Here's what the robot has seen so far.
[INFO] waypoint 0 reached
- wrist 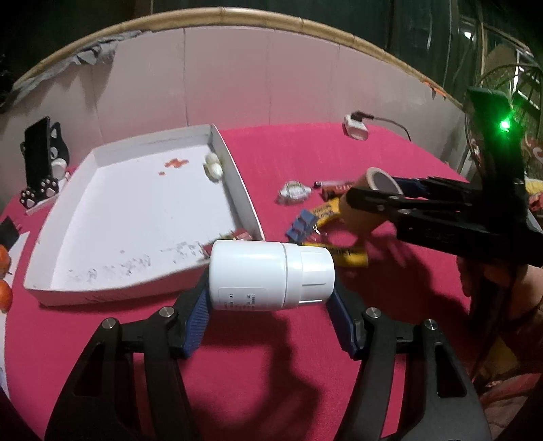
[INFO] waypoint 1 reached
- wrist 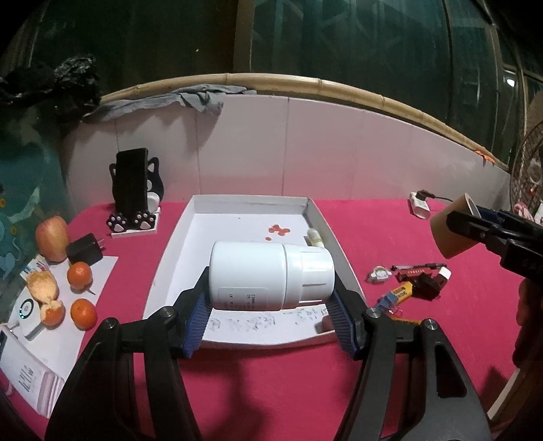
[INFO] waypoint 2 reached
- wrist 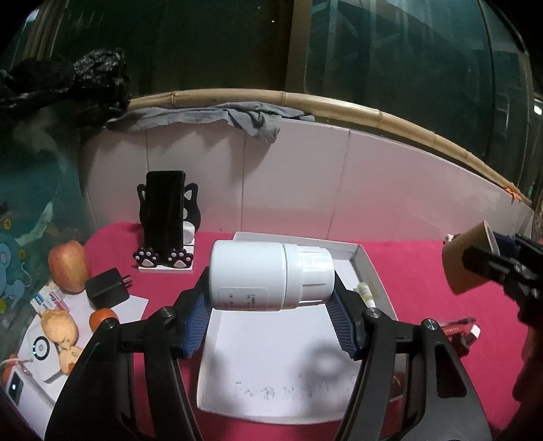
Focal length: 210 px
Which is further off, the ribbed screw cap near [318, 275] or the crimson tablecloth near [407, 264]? The crimson tablecloth
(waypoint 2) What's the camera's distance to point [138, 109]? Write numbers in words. Twenty-nine centimetres
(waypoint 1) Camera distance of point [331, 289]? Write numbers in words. Nine centimetres
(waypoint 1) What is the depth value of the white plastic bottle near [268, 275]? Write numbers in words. Nine centimetres
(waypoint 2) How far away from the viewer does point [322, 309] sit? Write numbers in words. Twenty-nine centimetres
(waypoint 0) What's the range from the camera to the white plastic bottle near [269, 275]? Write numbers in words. Nine centimetres
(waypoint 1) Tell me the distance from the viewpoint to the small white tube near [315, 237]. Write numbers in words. Thirty-five centimetres
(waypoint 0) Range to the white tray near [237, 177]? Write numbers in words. Twenty-two centimetres
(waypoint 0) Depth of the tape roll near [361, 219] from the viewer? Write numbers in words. Seventeen centimetres
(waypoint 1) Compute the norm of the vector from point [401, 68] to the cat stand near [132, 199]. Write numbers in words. One hundred centimetres
